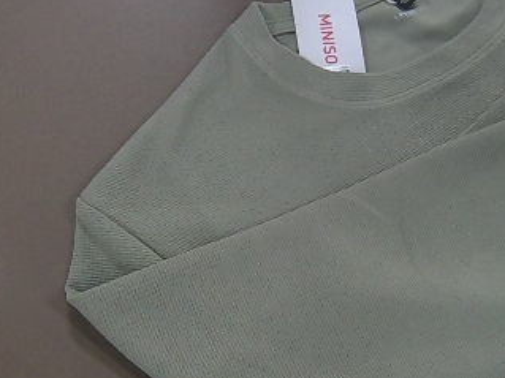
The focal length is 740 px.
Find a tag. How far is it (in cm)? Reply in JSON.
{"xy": [326, 22], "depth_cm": 47.0}
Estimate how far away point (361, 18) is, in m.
0.474
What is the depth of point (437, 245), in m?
0.420
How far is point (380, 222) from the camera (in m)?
0.423
